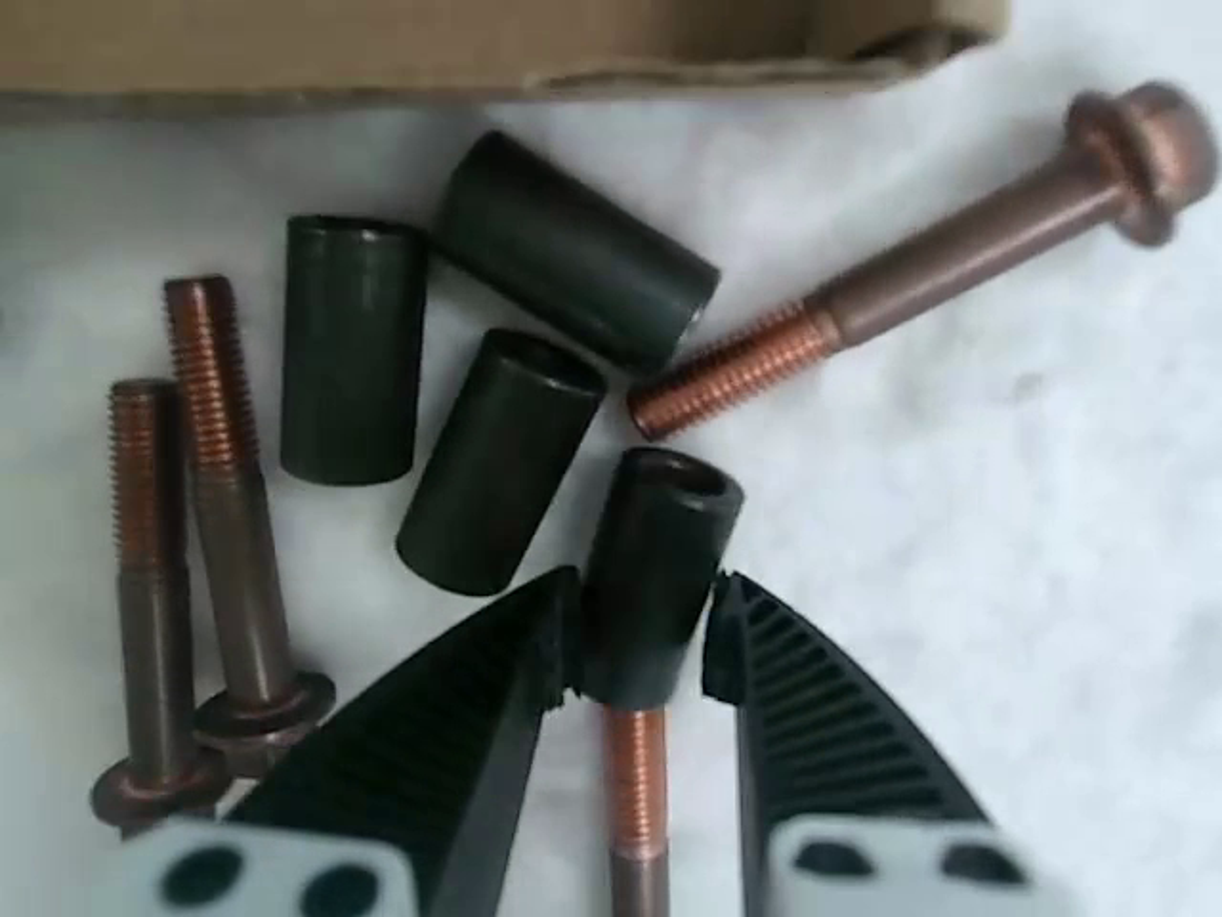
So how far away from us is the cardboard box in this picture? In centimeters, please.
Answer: 10.8 cm.
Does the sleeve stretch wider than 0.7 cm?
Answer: Yes.
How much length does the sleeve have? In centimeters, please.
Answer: 3.7 cm.
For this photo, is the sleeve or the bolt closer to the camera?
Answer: The sleeve.
